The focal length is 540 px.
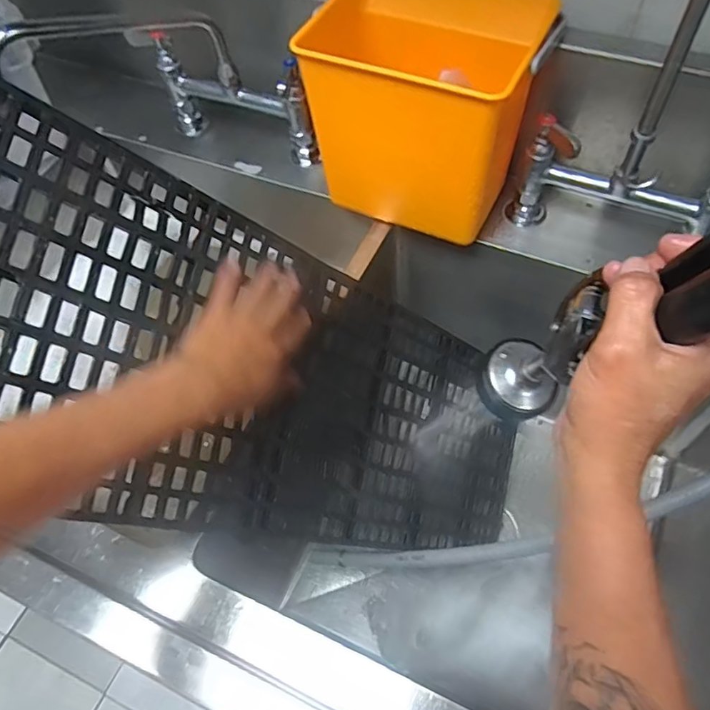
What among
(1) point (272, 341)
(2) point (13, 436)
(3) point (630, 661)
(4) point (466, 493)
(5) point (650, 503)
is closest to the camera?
(3) point (630, 661)

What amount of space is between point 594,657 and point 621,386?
0.457 feet

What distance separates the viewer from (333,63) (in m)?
0.577

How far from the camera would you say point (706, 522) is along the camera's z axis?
639 mm

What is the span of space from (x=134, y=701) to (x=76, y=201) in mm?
1228

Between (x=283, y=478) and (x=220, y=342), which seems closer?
(x=220, y=342)

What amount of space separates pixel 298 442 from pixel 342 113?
362 mm

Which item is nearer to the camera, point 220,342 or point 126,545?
point 220,342

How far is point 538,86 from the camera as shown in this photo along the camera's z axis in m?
0.683

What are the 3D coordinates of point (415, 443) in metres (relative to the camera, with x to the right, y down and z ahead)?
(0.080, 0.119, 0.707)

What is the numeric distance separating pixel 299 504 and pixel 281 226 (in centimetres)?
48.0

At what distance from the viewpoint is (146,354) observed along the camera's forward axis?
1.561ft

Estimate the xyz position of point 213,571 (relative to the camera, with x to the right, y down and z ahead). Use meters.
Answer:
(-0.139, 0.214, 0.527)

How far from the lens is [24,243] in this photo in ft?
1.402

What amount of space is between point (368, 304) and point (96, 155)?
317 mm

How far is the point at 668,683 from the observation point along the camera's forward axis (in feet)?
0.817

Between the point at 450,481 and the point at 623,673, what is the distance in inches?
20.18

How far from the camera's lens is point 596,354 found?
10.76 inches

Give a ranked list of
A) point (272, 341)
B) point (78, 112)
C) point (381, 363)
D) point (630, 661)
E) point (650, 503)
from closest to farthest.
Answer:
point (630, 661) → point (272, 341) → point (650, 503) → point (381, 363) → point (78, 112)

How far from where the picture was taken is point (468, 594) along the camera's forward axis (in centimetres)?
79.7

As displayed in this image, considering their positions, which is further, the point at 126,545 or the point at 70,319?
the point at 126,545

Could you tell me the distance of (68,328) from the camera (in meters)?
0.439

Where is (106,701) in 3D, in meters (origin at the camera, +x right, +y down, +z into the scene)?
(-0.571, 0.797, 1.209)
